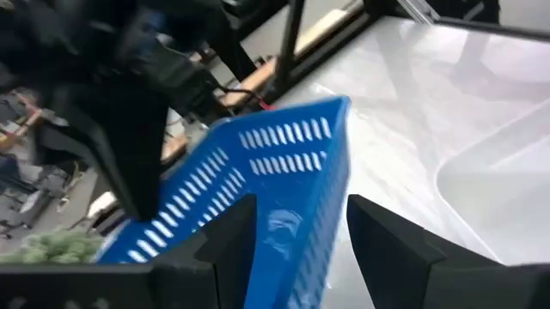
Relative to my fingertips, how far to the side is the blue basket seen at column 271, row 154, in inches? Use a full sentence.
For the fingers to line up with the blue basket seen at column 271, row 154, the hand should shift 0.6 inches left.
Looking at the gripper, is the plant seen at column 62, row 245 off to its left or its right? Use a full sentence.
Relative to the end effector, the plant seen at column 62, row 245 falls on the left.
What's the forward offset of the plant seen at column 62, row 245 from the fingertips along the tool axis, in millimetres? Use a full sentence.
The fingertips would draw level with the plant seen at column 62, row 245 after a forward move of 196 millimetres.
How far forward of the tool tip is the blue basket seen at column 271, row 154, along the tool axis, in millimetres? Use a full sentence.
Looking down the gripper's axis, the fingertips are behind the blue basket seen at column 271, row 154 by 105 millimetres.
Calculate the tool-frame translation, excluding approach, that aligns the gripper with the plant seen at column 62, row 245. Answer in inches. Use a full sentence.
In the gripper frame, pointing the fingers straight at the plant seen at column 62, row 245 calls for a shift of 11.3 inches left and 6.8 inches down.
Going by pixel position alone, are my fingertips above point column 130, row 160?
No.
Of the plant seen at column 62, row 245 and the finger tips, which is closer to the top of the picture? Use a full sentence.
The finger tips are closer to the top edge than the plant seen at column 62, row 245.
